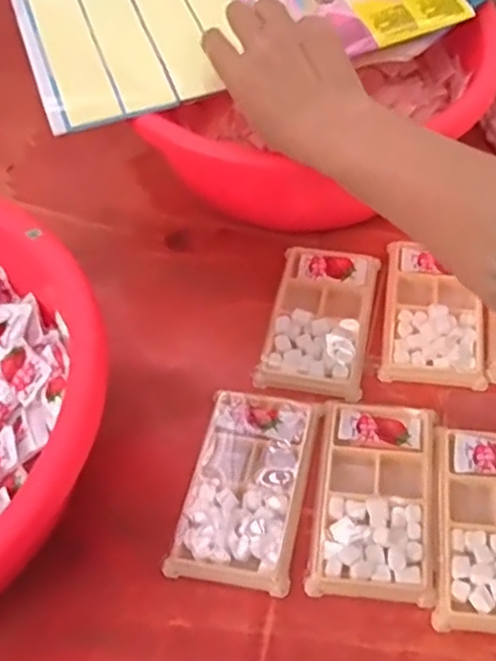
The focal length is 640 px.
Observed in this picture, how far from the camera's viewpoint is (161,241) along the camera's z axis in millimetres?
580

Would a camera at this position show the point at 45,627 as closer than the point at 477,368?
Yes

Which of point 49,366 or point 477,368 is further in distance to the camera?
point 477,368

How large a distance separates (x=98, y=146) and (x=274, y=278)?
243 mm

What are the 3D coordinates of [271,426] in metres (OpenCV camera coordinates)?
(0.017, 0.069, 0.452)

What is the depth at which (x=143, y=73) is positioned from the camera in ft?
1.67

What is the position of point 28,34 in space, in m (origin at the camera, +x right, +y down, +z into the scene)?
(-0.166, -0.226, 0.536)

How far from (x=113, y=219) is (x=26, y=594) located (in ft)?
1.08

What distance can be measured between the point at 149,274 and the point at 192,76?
0.16 meters

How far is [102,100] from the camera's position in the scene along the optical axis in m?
0.49

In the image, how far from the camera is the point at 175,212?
598mm

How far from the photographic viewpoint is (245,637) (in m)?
0.38

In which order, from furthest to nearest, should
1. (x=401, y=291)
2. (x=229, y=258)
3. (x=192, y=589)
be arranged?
(x=229, y=258), (x=401, y=291), (x=192, y=589)

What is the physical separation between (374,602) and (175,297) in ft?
0.95

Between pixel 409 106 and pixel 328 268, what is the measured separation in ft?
0.52

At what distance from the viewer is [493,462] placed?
0.41m

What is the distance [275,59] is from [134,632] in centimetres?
36.6

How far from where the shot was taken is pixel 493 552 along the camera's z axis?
382mm

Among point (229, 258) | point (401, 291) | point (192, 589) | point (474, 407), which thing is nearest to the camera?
point (192, 589)

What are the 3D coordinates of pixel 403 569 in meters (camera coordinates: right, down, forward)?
(0.097, 0.149, 0.382)

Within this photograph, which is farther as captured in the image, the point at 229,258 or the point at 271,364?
the point at 229,258

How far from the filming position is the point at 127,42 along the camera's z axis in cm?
52.9

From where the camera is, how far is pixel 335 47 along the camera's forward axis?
41.9cm
